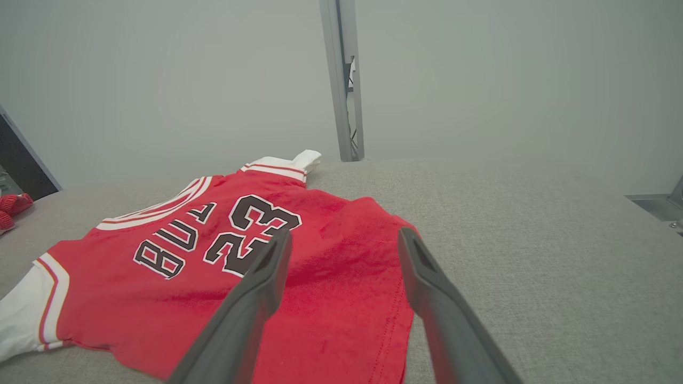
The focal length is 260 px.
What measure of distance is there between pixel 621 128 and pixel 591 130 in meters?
0.072

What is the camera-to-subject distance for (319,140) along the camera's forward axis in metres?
0.729

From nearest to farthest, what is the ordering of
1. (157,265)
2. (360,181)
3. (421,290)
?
1. (421,290)
2. (157,265)
3. (360,181)

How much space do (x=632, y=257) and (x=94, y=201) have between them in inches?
28.09

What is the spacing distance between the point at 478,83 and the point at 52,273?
791 mm

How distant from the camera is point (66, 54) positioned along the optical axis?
2.058 ft

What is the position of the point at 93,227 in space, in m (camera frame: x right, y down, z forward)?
(-0.338, 0.046, 0.354)

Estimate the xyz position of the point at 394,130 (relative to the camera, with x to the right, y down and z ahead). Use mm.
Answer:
(143, -168, 703)

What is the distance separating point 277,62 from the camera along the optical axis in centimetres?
62.6

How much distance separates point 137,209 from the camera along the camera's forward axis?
38.1cm

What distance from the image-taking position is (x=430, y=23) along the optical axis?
0.559 meters

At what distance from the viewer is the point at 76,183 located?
854mm

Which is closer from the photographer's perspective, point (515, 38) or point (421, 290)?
point (421, 290)

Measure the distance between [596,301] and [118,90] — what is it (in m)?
0.980

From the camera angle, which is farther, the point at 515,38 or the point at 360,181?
the point at 515,38

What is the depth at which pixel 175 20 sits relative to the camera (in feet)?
1.913

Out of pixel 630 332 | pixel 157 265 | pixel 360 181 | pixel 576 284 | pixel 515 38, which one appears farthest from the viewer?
pixel 515 38

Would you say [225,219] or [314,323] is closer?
[314,323]

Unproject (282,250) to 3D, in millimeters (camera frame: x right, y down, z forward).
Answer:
(-20, 20, 92)

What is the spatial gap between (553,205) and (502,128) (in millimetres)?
453

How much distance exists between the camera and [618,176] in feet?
2.301

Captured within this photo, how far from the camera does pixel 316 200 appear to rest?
27.4cm

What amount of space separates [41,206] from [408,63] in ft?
2.606
